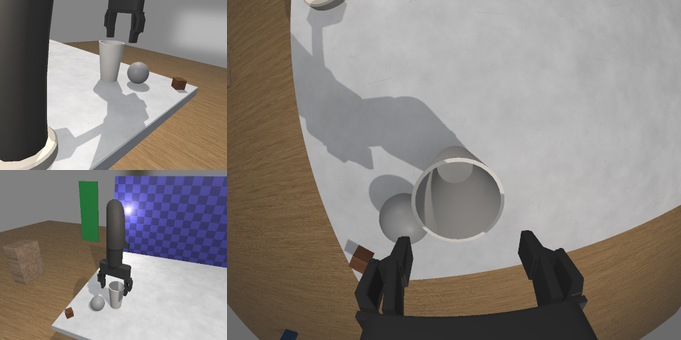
Of the spot at [251, 219] and the ball near [400, 219], the one with the larger depth is the spot at [251, 219].
The camera sees the cube near [360, 259] at a depth of 28.1 centimeters.
Taking depth into account, the cube near [360, 259] and the spot at [587, 257] are 164.3 centimeters apart.
The camera sees the cup near [457, 196] at a depth of 24.2 centimeters.
From where the picture was taken, the spot at [491, 54] is about 23.4 centimeters away.
The range from the camera to the spot at [587, 257] is 132.0 centimeters.
Looking through the camera, the spot at [363, 188] is about 27.9 centimeters away.
The distance from the spot at [491, 54] to the ball near [400, 219] is 22.0 centimeters.
